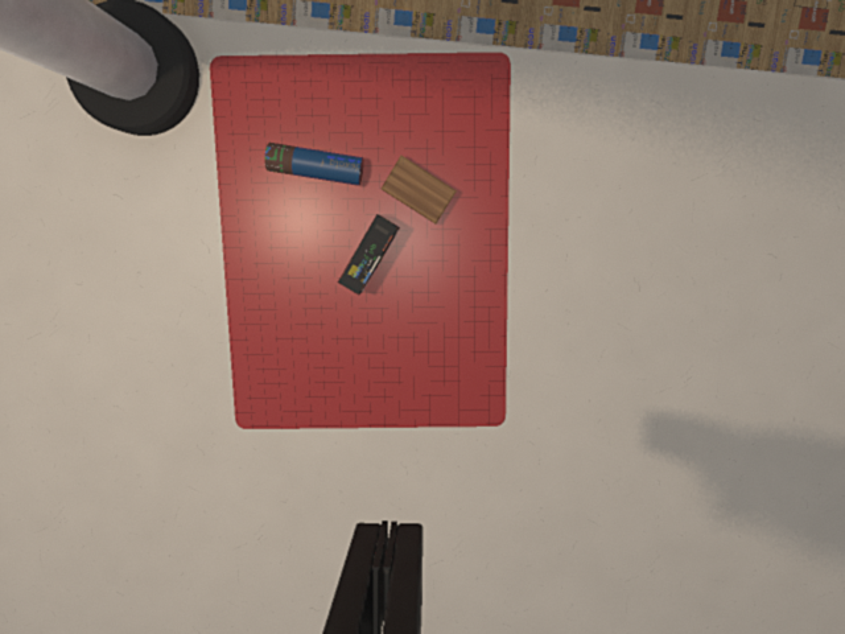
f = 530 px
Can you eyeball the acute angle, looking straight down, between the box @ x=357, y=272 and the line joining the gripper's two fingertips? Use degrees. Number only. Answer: 59
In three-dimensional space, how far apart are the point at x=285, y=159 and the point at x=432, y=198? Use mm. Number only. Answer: 111
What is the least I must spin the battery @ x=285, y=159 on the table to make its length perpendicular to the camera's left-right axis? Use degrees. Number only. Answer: 81
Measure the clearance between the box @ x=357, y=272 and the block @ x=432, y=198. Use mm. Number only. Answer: 17
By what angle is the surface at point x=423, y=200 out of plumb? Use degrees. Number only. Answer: 90
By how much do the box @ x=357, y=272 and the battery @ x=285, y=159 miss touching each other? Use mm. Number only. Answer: 26
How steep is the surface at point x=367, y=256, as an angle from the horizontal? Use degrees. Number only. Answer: 0
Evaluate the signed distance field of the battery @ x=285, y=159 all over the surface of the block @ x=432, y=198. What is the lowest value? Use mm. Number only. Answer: 16
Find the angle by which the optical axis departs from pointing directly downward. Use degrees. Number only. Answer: 9
